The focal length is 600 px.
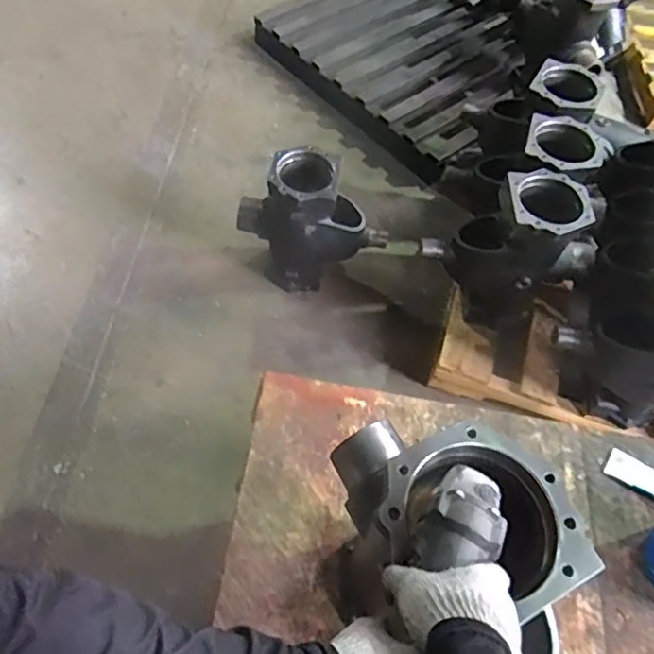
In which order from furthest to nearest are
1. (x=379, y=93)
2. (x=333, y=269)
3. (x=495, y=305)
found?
1. (x=379, y=93)
2. (x=333, y=269)
3. (x=495, y=305)

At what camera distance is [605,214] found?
159.1cm

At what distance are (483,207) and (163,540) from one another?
3.862ft

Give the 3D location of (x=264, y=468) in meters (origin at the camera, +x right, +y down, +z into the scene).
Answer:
(-0.108, 0.241, 1.040)

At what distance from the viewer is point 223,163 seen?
2.04 m

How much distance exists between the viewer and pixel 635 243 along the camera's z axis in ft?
4.88

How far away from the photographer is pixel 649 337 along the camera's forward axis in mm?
1346

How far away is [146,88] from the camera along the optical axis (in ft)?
7.47

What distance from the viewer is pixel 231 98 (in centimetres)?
224.0

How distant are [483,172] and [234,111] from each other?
3.504ft

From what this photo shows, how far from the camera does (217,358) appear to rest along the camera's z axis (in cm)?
172.8

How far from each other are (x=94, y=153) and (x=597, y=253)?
169.6cm

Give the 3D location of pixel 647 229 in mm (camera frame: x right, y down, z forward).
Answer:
(766, -235, 1456)

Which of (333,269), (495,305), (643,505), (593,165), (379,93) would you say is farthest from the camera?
(379,93)

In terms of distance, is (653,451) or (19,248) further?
(19,248)

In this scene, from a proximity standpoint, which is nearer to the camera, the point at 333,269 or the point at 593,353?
the point at 593,353

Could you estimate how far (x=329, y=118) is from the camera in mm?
2215

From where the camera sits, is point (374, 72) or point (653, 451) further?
point (374, 72)

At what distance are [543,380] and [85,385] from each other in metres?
1.23

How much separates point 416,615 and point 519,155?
1347 mm

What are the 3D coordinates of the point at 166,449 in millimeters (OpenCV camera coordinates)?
(-418, 318, 1568)

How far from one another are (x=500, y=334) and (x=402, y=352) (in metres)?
0.28

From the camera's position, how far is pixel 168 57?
2.28 metres
